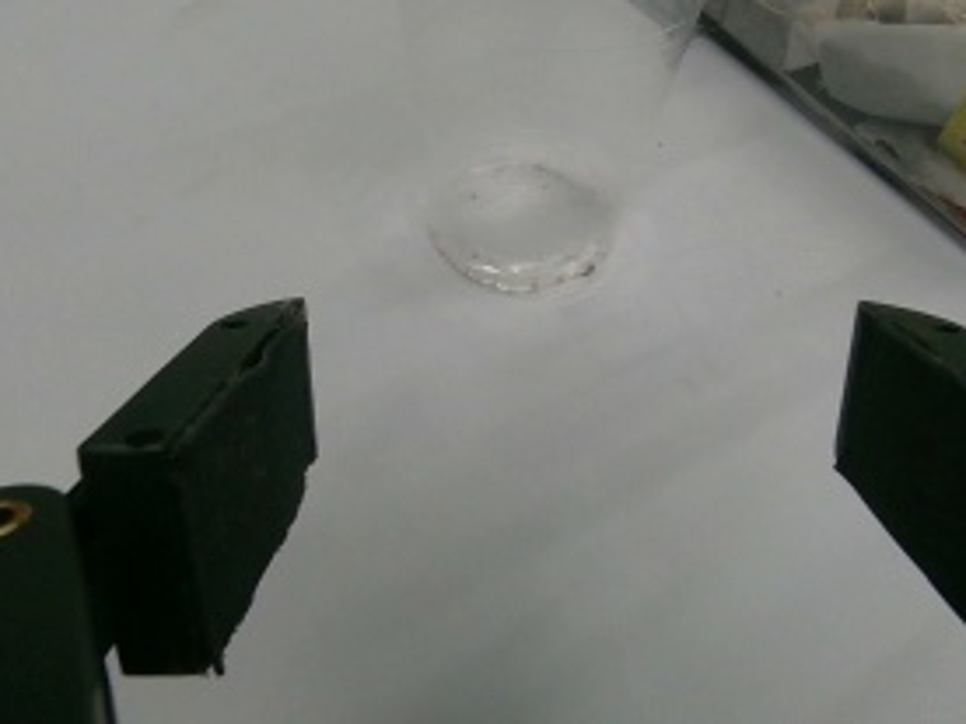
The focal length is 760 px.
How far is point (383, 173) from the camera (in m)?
0.21
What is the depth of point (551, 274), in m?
0.19
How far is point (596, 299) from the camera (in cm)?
19.2
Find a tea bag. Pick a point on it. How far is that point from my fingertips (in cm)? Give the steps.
Where the fingertips would meet: at (569, 355), depth ≈ 11.4 cm
Tea bag: at (904, 68), depth ≈ 20.6 cm
Ahead = object depth − fingertip depth = 20.6 − 11.4 = 9.2 cm
Right of the fingertips ≈ 10.0 cm
Down from the fingertips ≈ -7.2 cm
Straight-line distance = √(ahead² + right² + down²) = √(9.2² + 10.0² + (-7.2)²) = 15.4 cm
